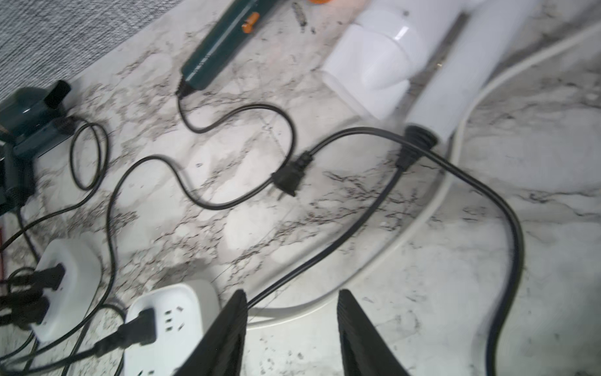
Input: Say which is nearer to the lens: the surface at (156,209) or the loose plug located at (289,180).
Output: loose plug located at (289,180)
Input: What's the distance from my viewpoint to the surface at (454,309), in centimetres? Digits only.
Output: 16.0
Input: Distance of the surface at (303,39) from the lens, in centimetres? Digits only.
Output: 25.1
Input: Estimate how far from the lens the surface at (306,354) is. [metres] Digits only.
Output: 0.187
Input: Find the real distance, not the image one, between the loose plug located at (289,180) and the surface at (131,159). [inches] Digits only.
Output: 10.5
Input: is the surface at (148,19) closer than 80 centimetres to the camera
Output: Yes.
